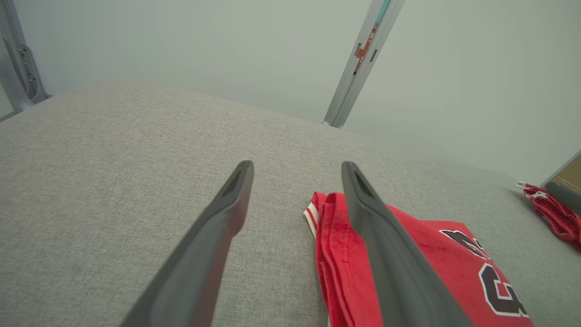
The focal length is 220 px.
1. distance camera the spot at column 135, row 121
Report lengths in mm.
About 293 millimetres from the camera.
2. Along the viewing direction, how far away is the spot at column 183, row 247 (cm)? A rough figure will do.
Close to 6 centimetres.
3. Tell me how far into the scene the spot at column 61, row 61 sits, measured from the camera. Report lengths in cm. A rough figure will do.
The spot at column 61, row 61 sits about 66 centimetres away.
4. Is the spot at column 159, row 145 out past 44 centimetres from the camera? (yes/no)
no
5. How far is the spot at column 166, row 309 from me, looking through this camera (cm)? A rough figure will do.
5 centimetres, roughly.
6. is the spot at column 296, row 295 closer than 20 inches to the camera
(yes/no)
yes
